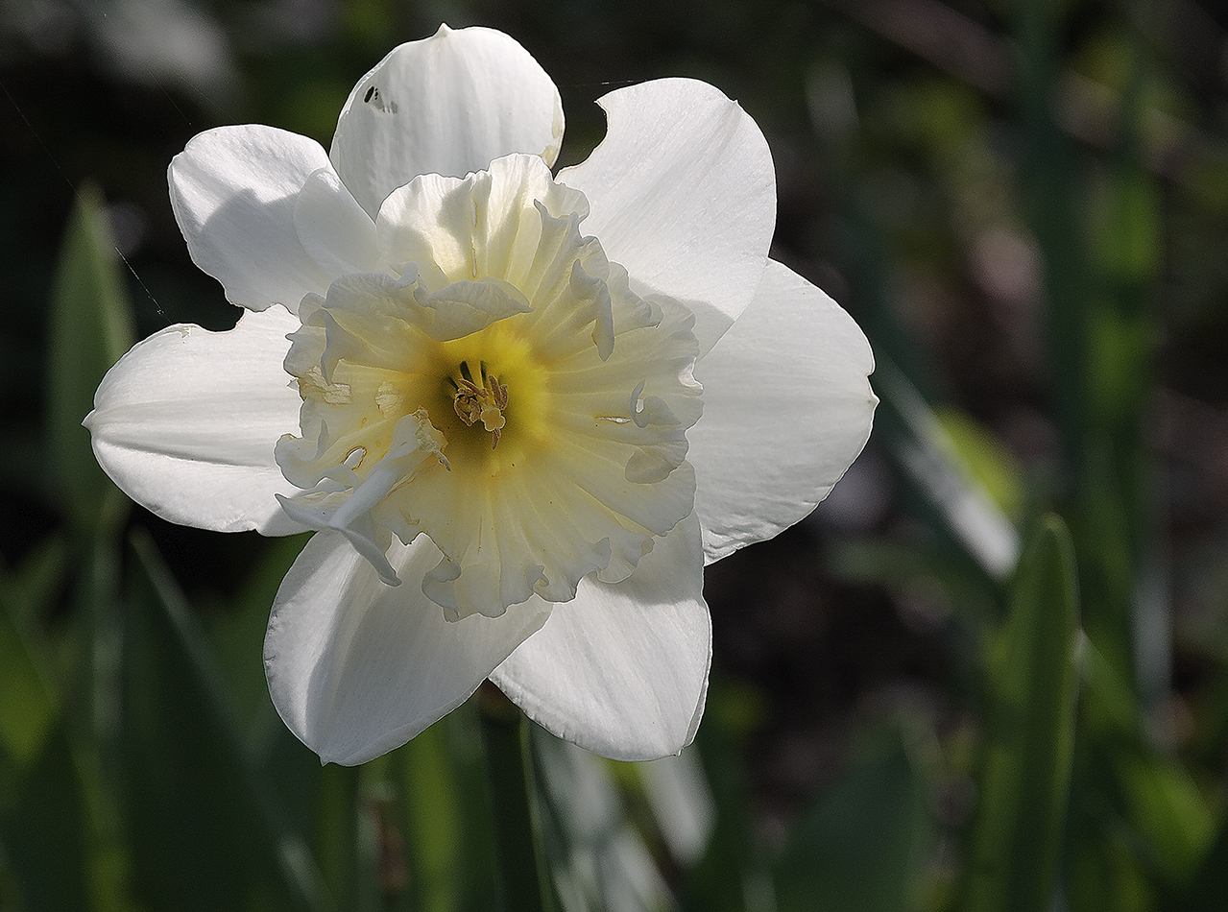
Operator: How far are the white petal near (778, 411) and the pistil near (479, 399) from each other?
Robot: Approximately 35mm
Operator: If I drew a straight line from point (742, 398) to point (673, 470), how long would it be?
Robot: Approximately 14mm
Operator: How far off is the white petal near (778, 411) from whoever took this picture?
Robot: Approximately 187mm
